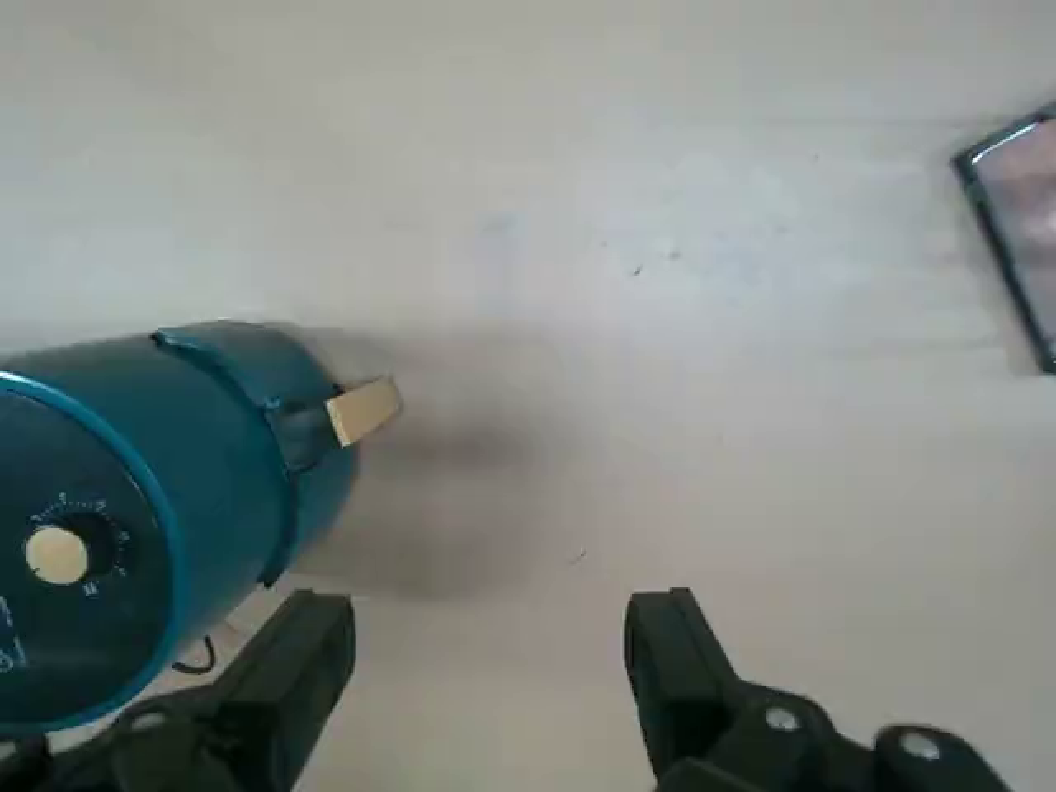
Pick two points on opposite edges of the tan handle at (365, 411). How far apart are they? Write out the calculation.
Actual size ≈ 3.8 cm
Endpoints: (355, 388), (374, 430)
Size in the image = √((374 - 355)² + (430 - 388)²) = 46 px
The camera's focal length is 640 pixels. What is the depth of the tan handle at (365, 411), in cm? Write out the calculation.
Depth = focal length × actual size / size in the image = 640 × 3.8 / 46 = 52.9 cm
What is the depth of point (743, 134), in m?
0.533
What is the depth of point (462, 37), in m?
0.528
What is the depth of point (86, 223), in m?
0.564
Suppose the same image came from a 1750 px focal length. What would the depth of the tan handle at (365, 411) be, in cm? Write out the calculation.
Depth = focal length × actual size / size in the image = 1750 × 3.8 / 46 = 144.6 cm
